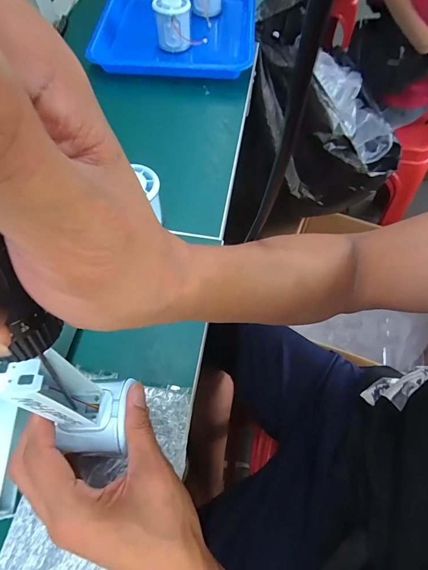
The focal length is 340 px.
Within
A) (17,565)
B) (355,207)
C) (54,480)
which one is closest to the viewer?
(54,480)

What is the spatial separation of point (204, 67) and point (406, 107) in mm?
574

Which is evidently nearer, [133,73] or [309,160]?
[133,73]

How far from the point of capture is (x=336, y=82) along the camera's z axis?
721 millimetres

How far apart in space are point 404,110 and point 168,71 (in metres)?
0.62

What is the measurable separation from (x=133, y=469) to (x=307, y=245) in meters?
0.20

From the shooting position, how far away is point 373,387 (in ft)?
1.49

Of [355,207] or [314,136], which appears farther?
[355,207]

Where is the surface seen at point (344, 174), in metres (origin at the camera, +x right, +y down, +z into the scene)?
(0.270, -0.227, 0.712)

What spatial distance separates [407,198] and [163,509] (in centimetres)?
108.0

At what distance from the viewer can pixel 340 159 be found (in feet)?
2.26

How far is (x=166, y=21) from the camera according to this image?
536 mm

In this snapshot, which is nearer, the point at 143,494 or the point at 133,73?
the point at 143,494

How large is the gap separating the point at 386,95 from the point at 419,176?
26.0 cm

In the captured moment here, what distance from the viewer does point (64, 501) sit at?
199 mm

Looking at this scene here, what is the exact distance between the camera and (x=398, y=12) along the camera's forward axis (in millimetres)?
639

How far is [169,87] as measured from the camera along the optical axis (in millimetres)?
548

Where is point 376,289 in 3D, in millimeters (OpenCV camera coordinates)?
(134, 4, 281)

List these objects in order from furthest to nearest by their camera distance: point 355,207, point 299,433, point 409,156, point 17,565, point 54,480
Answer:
1. point 355,207
2. point 409,156
3. point 299,433
4. point 17,565
5. point 54,480

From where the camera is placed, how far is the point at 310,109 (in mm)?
635

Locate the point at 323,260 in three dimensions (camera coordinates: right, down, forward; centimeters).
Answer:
(8.5, -1.8, 26.7)

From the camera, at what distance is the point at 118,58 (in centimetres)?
54.7

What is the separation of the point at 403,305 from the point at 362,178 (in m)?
0.52
